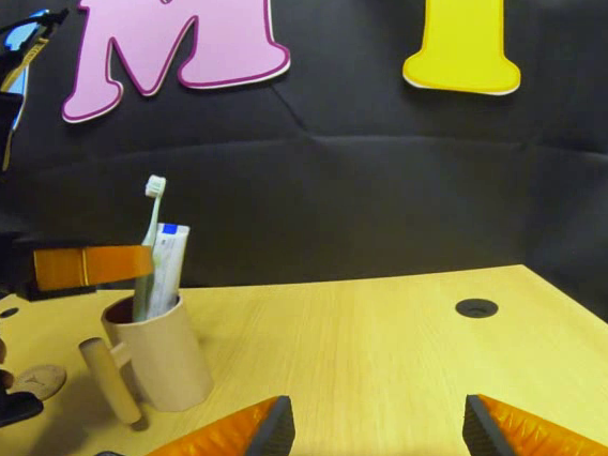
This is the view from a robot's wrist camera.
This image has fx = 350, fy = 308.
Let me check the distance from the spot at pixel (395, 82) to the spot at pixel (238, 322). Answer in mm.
389
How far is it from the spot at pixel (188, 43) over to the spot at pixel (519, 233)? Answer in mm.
573
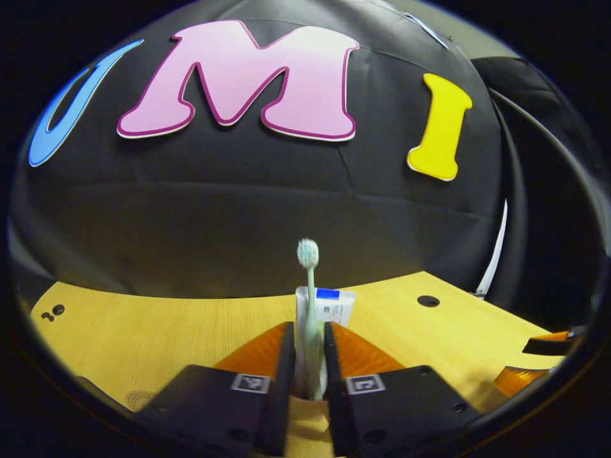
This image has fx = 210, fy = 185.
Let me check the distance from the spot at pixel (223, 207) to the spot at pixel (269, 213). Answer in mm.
71
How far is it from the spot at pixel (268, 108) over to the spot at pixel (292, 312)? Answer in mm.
376
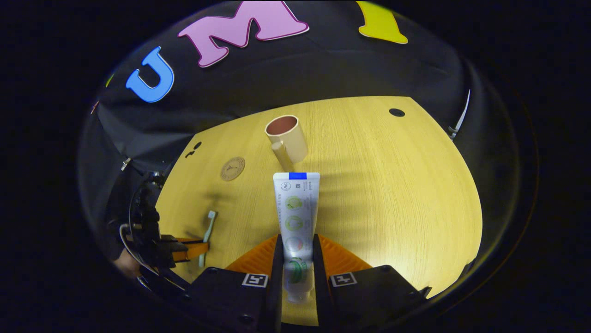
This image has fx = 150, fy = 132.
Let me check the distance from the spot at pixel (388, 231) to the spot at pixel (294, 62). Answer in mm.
538
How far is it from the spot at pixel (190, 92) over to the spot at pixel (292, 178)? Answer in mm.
608
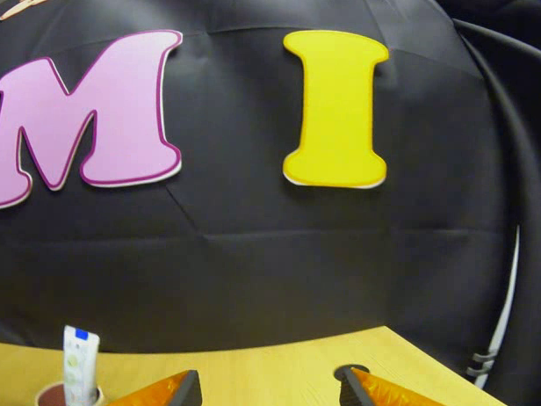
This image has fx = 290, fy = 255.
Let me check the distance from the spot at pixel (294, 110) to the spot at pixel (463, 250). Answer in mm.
417
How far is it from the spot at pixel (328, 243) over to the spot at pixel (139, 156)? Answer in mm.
308
